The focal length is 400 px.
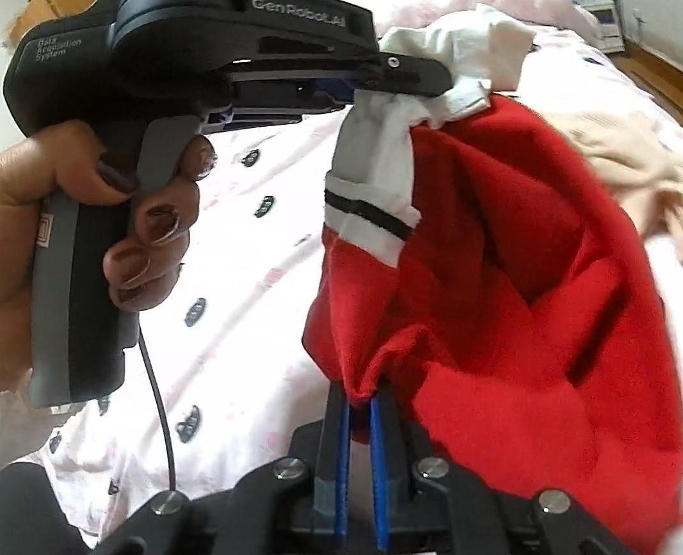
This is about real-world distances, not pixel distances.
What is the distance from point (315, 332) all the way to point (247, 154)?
1.526ft

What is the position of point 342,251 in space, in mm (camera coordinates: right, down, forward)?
(0, -9, 132)

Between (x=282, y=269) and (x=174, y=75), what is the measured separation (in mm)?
229

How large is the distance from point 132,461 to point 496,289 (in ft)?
0.91

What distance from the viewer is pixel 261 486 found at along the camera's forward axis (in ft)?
0.23

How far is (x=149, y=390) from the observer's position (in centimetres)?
28.3

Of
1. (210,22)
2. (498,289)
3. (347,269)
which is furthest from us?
(498,289)

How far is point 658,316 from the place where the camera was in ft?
0.39

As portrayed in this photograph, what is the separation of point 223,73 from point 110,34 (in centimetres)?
3.5

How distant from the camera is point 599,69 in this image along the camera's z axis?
12.62 inches

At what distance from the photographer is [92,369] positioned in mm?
108

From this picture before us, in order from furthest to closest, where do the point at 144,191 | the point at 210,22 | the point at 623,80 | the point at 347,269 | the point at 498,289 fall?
the point at 623,80, the point at 498,289, the point at 347,269, the point at 144,191, the point at 210,22

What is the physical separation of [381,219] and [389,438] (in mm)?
73

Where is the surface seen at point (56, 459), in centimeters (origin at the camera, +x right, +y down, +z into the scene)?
(-28.1, 17.3, 27.7)

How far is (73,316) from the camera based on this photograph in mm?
103

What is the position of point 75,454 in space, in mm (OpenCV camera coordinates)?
(-244, 157, 271)

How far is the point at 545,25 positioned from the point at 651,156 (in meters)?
0.43

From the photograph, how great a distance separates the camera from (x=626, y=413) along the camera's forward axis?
118 mm

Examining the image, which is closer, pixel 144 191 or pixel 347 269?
pixel 144 191

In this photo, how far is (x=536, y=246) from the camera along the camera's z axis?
0.478 ft

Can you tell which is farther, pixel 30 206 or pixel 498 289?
pixel 498 289

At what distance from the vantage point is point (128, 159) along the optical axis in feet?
0.31

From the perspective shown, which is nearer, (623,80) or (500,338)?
(500,338)
